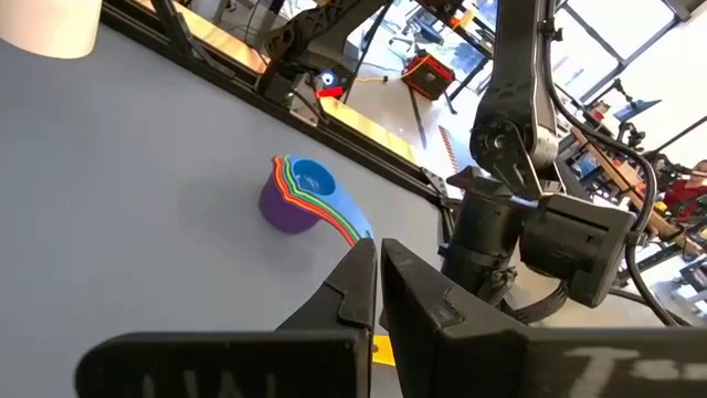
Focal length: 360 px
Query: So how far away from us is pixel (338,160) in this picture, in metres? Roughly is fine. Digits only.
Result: 0.60
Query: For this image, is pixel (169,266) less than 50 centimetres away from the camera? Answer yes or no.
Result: yes
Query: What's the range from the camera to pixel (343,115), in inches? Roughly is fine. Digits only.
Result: 28
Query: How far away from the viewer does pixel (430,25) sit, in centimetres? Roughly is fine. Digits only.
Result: 414
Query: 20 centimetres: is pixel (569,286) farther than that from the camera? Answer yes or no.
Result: yes
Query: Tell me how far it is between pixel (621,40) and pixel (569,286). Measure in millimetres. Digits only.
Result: 5562
